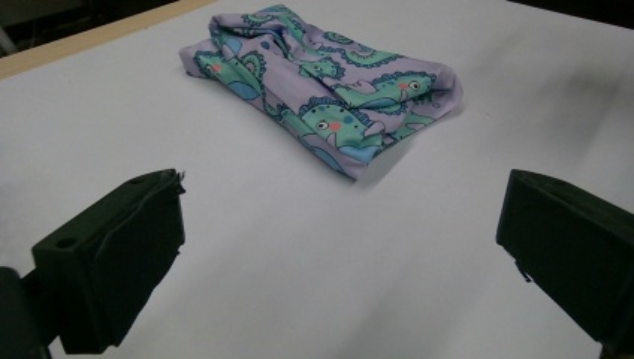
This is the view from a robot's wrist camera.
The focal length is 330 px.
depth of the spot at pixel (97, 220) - 6.5cm
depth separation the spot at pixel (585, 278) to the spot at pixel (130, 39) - 31.1cm
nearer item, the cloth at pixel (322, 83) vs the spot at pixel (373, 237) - The spot at pixel (373, 237)
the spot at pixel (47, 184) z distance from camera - 22.6cm
